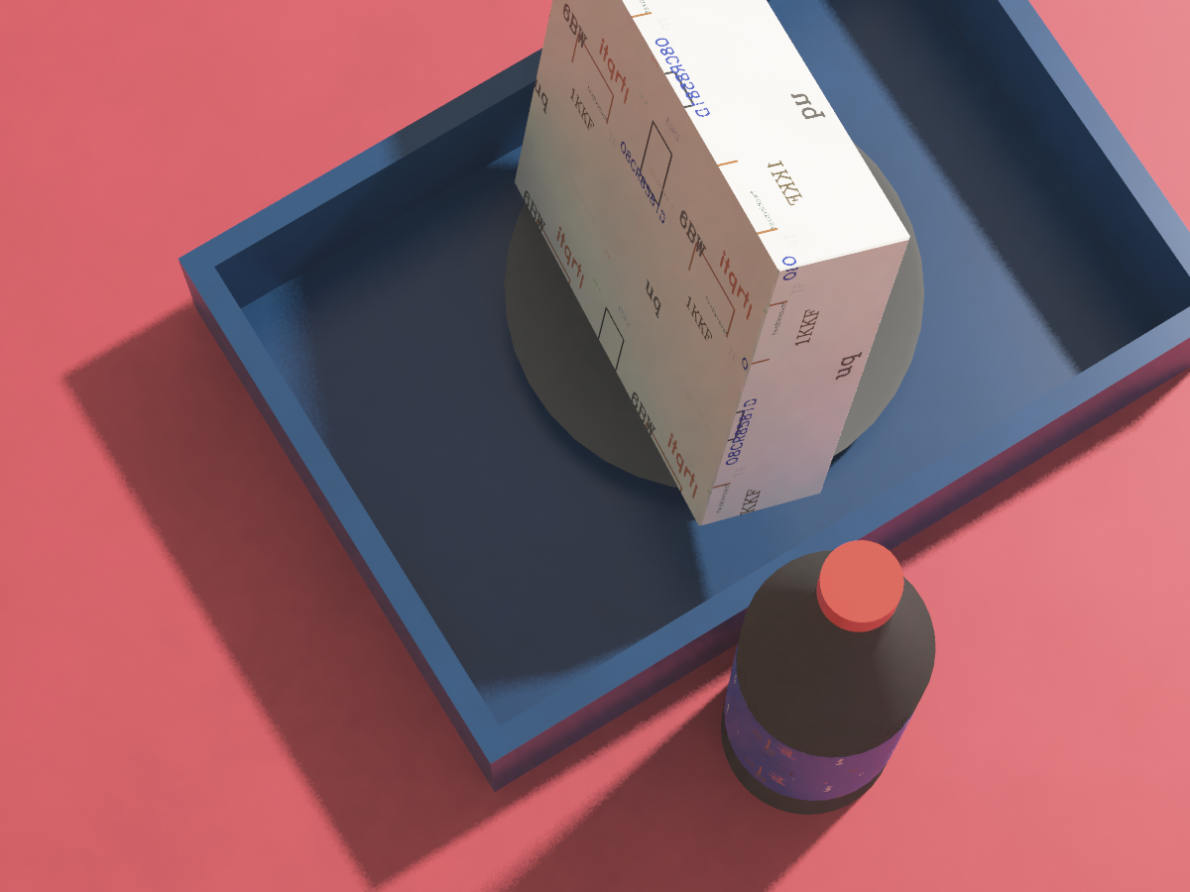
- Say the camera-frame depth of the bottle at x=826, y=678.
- 1.3 metres or so.
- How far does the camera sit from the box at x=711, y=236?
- Estimated at 1.4 metres.
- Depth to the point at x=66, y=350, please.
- Roughly 1.6 metres.
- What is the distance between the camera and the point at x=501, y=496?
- That's 1.6 metres.
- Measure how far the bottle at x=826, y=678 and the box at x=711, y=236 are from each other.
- Estimated: 0.2 metres.
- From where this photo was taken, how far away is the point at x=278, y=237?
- It's 1.5 metres away.
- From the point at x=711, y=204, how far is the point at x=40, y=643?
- Around 0.4 metres, point to point.
